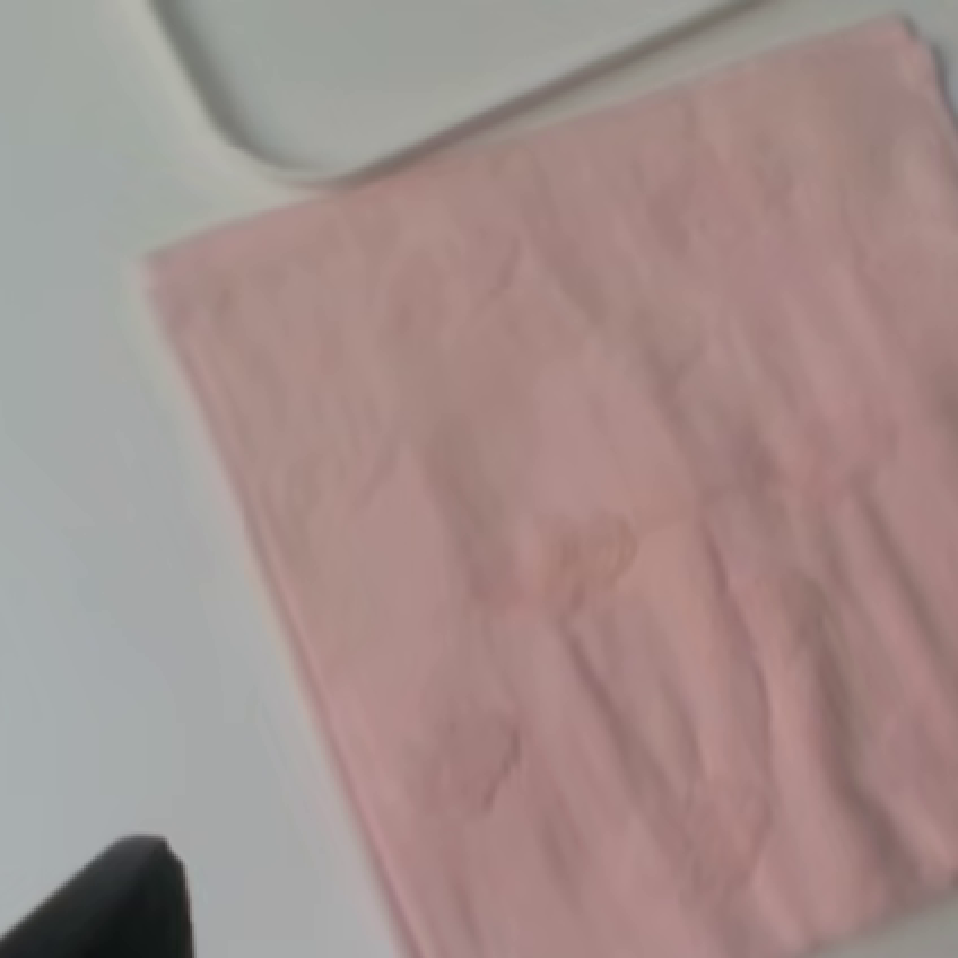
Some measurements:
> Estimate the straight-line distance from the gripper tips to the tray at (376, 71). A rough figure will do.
Estimated at 13 inches.
